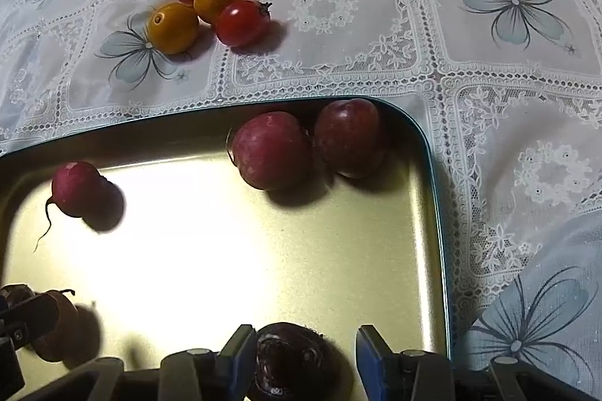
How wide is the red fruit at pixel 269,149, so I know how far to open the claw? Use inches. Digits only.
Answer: 1.5
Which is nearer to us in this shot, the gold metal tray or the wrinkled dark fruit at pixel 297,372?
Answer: wrinkled dark fruit
